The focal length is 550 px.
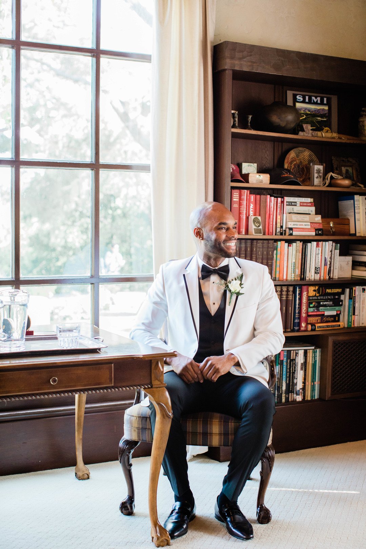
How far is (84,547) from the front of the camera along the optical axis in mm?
2174

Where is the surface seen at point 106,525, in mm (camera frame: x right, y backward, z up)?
(-332, -2365, -1087)

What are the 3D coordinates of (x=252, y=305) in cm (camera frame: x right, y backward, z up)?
(34, -265, -15)

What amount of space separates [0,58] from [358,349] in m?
2.74

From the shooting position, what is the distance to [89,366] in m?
2.01

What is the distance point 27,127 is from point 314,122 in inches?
72.4

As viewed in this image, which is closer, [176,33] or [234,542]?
[234,542]

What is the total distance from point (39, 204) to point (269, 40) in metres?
1.85

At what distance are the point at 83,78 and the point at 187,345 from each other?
5.54 feet

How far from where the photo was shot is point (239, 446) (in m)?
2.27

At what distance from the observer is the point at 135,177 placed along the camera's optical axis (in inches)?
131

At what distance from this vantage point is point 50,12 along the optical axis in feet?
10.1

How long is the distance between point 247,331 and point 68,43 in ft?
6.32

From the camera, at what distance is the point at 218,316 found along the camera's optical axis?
8.68ft

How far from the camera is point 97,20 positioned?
316 centimetres

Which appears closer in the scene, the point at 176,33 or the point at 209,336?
the point at 209,336

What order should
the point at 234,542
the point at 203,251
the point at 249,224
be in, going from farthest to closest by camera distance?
1. the point at 249,224
2. the point at 203,251
3. the point at 234,542

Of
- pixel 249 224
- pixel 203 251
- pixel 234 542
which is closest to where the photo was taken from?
pixel 234 542

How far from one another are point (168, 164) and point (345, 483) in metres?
2.00

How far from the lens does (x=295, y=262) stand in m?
3.43

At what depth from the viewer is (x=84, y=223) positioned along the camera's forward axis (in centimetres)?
323

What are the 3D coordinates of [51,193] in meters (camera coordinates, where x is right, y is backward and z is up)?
(-0.76, -3.14, 0.47)

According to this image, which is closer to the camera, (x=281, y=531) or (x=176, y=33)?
(x=281, y=531)
